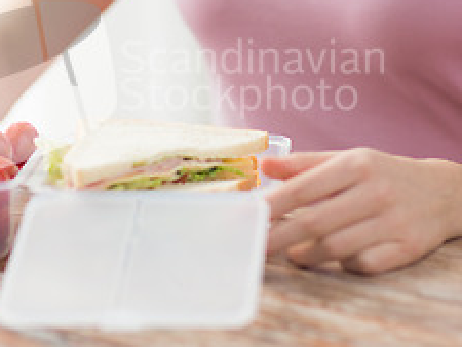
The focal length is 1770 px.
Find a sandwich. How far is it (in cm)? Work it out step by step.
Position in the image: (161, 159)
Opposite edges: (48, 159), (265, 148)
Apparent span = √((265 − 48)² + (159 − 148)²) = 217 px
Actual span ≈ 12.7 cm
Distance = focal length × actual span ÷ apparent span = 1770 × 12.7 ÷ 217 = 103.6 cm
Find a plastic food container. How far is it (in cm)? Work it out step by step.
Position in the image: (136, 257)
Opposite edges: (7, 267), (265, 245)
Apparent span = √((265 − 7)² + (267 − 245)²) = 259 px
Actual span ≈ 14.1 cm
Distance = focal length × actual span ÷ apparent span = 1770 × 14.1 ÷ 259 = 96.4 cm
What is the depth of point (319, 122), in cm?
139.3
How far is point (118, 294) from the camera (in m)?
0.945
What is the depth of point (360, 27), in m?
1.333
